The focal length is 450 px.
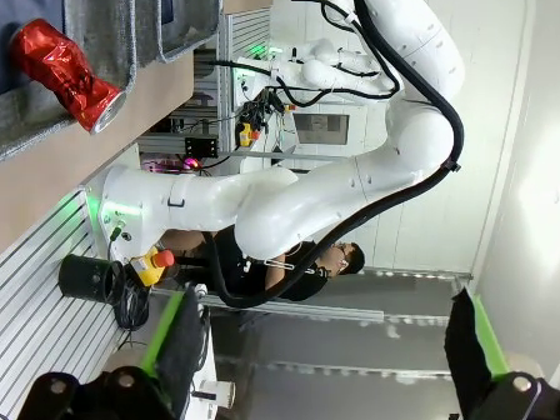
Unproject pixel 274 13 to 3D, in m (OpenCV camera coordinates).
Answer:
(-0.058, -1.623, 3.509)

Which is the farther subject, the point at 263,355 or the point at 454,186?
the point at 454,186

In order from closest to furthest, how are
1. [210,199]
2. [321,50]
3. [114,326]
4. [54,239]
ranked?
[54,239], [210,199], [114,326], [321,50]

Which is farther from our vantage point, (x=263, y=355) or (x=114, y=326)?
(x=263, y=355)

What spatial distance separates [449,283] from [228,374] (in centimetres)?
235.8

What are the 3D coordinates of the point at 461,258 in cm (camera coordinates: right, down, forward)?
(180.0, 49.2, 424.6)

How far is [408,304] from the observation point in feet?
12.912

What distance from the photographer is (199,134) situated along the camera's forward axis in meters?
2.111

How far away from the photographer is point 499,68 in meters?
3.358

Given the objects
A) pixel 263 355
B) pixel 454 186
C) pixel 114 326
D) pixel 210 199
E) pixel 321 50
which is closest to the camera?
pixel 210 199

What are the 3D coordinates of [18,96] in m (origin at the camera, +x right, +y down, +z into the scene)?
(-0.270, -0.112, 0.401)

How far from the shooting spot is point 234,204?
2.832 feet

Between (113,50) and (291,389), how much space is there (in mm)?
3013

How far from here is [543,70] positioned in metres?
2.949

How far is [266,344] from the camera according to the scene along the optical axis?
345.4 cm

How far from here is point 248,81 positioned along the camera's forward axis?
2.012 metres

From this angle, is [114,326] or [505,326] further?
[505,326]

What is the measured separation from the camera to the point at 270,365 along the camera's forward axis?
327.7 centimetres

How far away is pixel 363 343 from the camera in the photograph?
352.7 centimetres

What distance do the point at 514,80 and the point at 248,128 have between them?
2607 mm

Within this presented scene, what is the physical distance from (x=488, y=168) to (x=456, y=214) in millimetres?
542

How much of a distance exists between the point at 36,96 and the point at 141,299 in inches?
28.20

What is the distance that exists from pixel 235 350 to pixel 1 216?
3.137 metres
